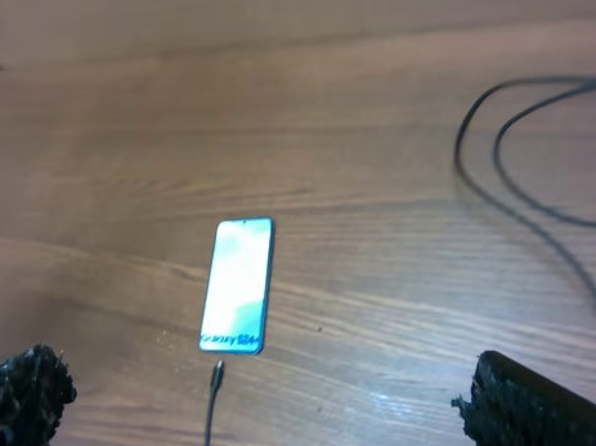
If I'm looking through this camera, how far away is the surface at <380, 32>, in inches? 23.3
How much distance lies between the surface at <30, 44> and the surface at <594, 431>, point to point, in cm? 102.6
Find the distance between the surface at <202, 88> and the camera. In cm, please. 66.2
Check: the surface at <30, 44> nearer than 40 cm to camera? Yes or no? No.
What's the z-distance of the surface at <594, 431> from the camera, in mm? 64
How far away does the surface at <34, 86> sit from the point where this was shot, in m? 0.828
